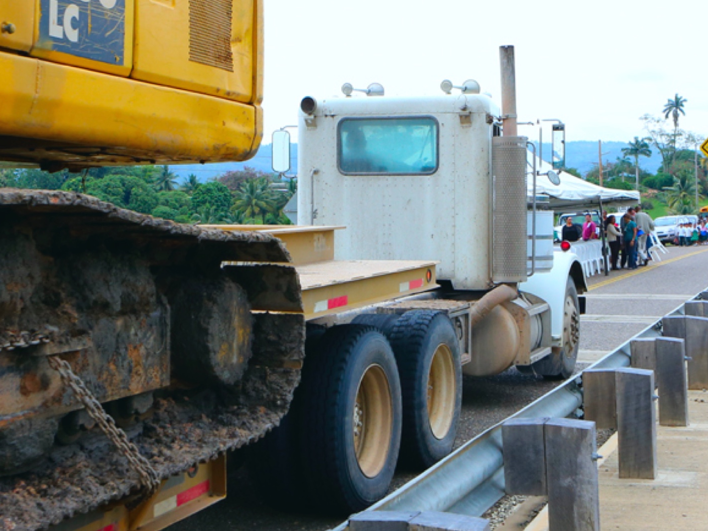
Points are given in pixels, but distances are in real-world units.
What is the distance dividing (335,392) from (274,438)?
15.3 inches

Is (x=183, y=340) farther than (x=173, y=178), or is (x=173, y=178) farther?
(x=173, y=178)

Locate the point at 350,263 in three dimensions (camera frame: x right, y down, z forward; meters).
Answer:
(-0.02, -0.01, 6.65)

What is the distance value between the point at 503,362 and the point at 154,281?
4.96 metres

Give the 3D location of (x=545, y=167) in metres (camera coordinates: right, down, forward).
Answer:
(2.56, -1.32, 15.23)

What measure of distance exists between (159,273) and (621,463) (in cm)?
301

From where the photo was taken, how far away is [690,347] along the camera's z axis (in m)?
8.99

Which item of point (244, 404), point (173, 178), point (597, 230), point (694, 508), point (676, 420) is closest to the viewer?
point (244, 404)

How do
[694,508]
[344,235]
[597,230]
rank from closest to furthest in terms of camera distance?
[694,508] → [344,235] → [597,230]

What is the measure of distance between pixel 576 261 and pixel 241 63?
698 cm

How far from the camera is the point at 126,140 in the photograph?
12.1 ft

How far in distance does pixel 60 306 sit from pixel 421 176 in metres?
5.73

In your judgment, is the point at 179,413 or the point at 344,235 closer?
the point at 179,413

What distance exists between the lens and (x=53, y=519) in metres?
3.22

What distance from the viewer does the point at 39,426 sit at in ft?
11.1

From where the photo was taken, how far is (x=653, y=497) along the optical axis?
19.1 feet

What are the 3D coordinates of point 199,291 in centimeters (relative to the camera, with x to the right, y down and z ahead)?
(-60, 10, 431)

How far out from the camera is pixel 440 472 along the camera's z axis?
3.48 metres

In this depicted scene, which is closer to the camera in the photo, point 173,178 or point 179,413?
point 179,413

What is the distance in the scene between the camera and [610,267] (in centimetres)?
3318

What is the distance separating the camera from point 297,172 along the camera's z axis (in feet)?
30.5

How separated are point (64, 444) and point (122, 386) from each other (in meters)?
0.29

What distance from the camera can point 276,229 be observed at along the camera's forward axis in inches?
231
